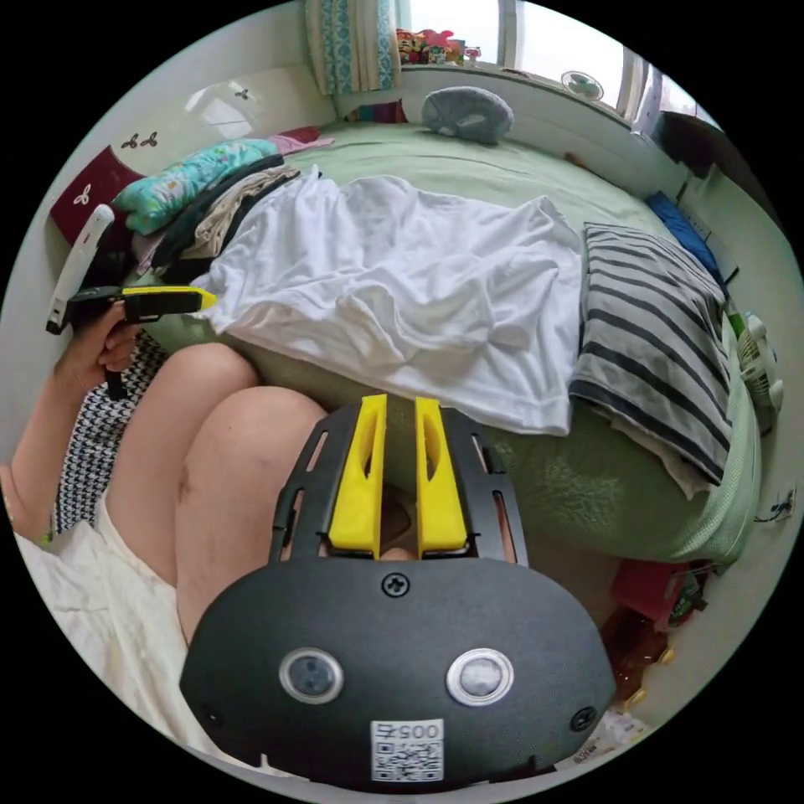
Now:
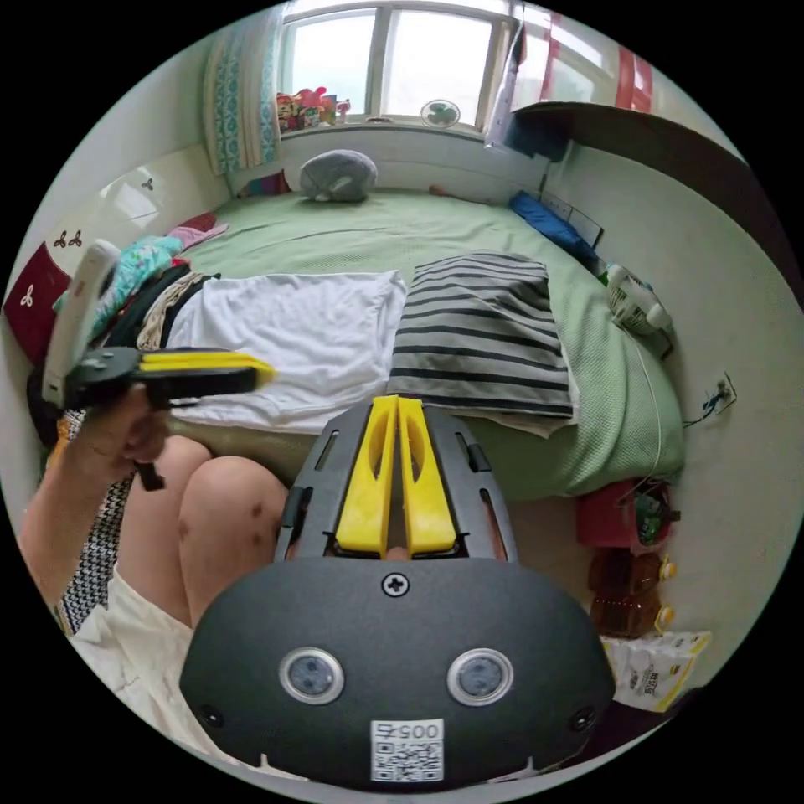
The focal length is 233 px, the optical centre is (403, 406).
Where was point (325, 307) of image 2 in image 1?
[469, 227]
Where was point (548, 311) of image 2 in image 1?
[721, 342]
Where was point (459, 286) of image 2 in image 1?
[660, 265]
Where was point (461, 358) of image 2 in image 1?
[671, 364]
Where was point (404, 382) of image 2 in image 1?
[601, 368]
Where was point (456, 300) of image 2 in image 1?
[663, 282]
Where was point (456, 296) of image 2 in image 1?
[661, 277]
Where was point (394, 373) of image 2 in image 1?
[589, 350]
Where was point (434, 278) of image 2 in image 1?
[622, 241]
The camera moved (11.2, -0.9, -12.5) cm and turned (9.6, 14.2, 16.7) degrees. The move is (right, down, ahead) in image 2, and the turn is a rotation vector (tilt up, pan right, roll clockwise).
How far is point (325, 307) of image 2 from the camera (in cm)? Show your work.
Match in image 1: (469, 227)
Lens distortion: too large to triangulate
Estimated depth ≈ 43.9 cm
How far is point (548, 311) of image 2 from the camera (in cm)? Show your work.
Match in image 1: (721, 342)
Lens distortion: too large to triangulate
Estimated depth ≈ 38.5 cm
